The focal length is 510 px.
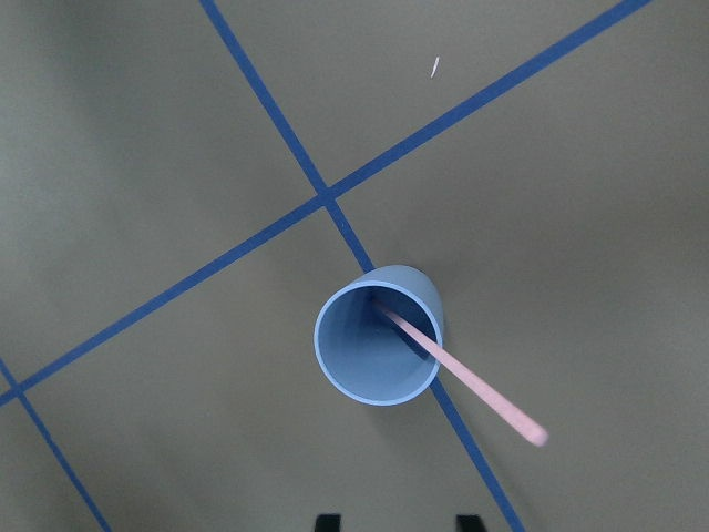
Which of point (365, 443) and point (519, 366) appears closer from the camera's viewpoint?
point (519, 366)

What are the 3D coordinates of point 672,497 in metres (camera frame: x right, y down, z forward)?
(0.242, 0.178, 0.388)

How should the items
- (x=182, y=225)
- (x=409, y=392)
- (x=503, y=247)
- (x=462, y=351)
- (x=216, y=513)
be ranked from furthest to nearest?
1. (x=216, y=513)
2. (x=182, y=225)
3. (x=462, y=351)
4. (x=503, y=247)
5. (x=409, y=392)

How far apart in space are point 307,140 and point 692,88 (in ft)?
0.872

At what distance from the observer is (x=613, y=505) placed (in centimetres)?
40.2

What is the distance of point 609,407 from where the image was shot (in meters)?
0.386

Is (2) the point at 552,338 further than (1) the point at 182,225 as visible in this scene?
No

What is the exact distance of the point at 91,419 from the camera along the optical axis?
521mm

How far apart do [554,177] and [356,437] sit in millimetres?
267

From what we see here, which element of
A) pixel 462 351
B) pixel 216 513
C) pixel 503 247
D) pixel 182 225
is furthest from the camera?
pixel 216 513

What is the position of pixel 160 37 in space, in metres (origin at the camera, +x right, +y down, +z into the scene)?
(-0.158, -0.183, 0.412)

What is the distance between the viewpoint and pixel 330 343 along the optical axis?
34.1cm

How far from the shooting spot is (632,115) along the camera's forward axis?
341 millimetres

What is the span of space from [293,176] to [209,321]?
154 millimetres

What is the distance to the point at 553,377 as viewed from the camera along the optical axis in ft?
1.286

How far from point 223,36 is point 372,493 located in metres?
0.403

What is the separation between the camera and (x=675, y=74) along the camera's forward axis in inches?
12.98

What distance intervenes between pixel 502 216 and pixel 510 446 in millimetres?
186

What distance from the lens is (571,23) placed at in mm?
338

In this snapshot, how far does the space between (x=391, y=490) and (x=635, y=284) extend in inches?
10.34

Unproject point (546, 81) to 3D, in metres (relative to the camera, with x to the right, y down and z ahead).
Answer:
(0.130, -0.125, 0.350)

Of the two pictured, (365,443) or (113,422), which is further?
(113,422)

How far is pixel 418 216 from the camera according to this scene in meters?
0.392
